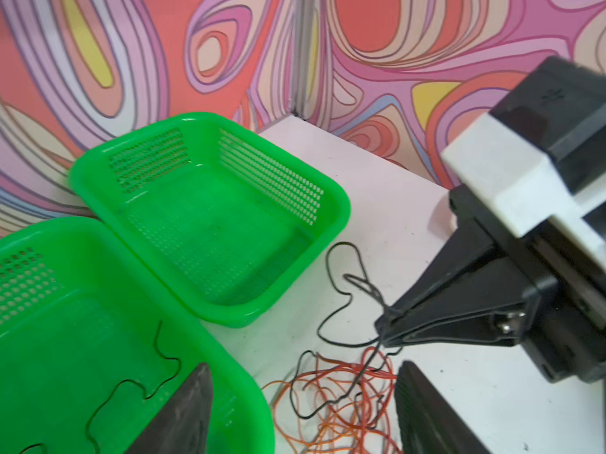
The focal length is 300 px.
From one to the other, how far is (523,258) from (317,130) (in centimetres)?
65.4

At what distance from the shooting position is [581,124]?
84mm

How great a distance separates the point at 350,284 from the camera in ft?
1.528

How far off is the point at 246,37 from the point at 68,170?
15.80 inches

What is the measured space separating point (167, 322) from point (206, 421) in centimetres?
25.3

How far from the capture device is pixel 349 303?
445 mm

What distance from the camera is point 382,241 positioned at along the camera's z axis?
53.0cm

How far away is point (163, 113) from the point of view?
1.772 ft

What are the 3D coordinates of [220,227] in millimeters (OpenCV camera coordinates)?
(-139, 0, 510)

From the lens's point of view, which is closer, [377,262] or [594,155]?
[594,155]

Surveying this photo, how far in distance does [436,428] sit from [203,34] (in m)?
0.622

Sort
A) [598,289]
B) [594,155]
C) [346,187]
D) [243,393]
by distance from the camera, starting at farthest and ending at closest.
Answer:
[346,187] → [243,393] → [598,289] → [594,155]

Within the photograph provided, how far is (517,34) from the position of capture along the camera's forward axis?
486mm

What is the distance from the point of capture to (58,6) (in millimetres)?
362

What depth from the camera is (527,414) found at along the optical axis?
1.227 ft

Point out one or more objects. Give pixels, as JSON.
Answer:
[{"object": "pinched black cable", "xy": [379, 296]}, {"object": "loose black cable", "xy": [123, 382]}]

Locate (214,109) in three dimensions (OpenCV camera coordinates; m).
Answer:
(-0.186, -0.233, 0.629)

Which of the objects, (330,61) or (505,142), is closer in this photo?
(505,142)
